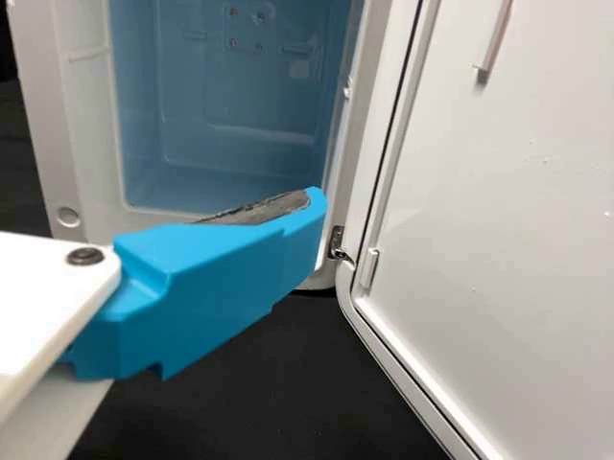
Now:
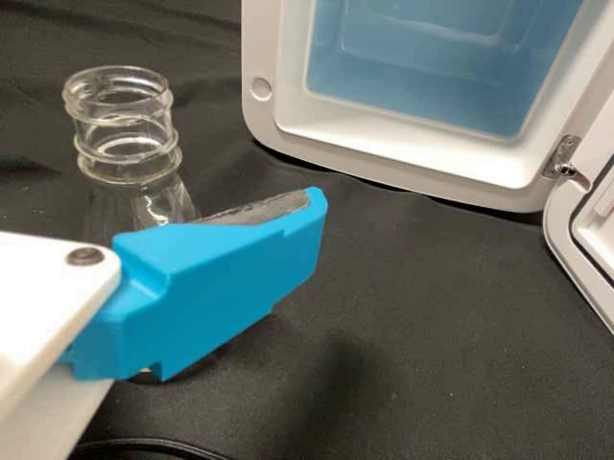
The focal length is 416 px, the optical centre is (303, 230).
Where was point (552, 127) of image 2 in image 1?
[327, 219]
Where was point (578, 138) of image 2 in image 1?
[343, 227]
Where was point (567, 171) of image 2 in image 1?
[340, 254]
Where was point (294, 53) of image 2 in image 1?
[101, 179]
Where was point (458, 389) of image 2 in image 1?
out of view
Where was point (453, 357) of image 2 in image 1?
[255, 442]
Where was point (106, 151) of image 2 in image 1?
out of view
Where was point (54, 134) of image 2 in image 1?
out of view
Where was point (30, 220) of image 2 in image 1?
out of view
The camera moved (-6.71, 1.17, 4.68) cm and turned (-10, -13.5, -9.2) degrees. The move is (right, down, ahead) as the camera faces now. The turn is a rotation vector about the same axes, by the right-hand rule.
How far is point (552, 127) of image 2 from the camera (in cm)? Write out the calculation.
In image 1: (327, 219)
Lens distortion: small
Corrected for the turn = (327, 219) rotated by (10, 13.5, 9.2) degrees = (438, 156)
Shift in x = 438 − 552 = -114 px
Pixels from centre = 438 − 303 = 135 px
Depth = (focal length × move right − pixels from centre × move ahead) ÷ shift = (416 × (-6.71) − 135 × 4.68) ÷ (-114) = (-2791.36 − 631.8) ÷ (-114) = -3423.16 ÷ (-114) = 30.0 cm
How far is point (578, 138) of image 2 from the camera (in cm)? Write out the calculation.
In image 1: (343, 227)
Lens distortion: small
Corrected for the turn = (343, 227) rotated by (10, 13.5, 9.2) degrees = (454, 167)
Shift in x = 454 − 578 = -124 px
Pixels from centre = 454 − 303 = 151 px
Depth = (focal length × move right − pixels from centre × move ahead) ÷ shift = (416 × (-6.71) − 151 × 4.68) ÷ (-124) = (-2791.36 − 706.68) ÷ (-124) = -3498.04 ÷ (-124) = 28.2 cm
